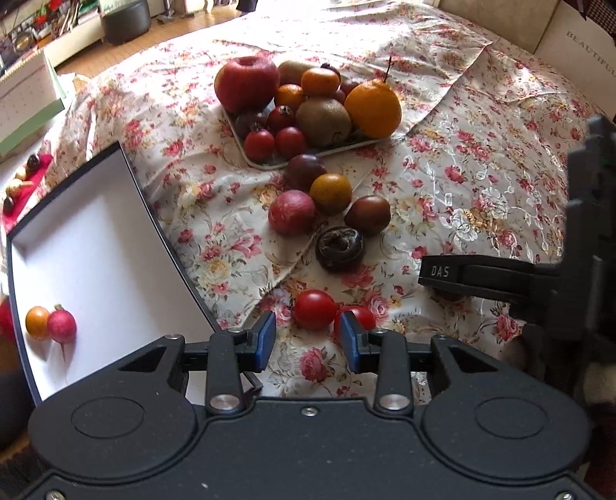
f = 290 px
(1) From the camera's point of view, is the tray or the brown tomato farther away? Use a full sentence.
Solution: Out of the brown tomato and the tray, the one further from the camera is the tray.
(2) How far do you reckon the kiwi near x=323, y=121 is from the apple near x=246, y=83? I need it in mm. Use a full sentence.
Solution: Measured in 3D, the distance from the kiwi to the apple is 92 mm.
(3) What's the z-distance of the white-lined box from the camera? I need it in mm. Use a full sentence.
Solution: The white-lined box is at a depth of 257 mm.
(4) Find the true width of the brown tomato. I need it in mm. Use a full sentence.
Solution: The brown tomato is roughly 35 mm across.
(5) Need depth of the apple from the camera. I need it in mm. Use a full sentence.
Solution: Seen from the camera, the apple lies at a depth of 260 mm.
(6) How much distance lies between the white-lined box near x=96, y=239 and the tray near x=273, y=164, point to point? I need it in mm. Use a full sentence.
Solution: The real-world distance between the white-lined box and the tray is approximately 216 mm.
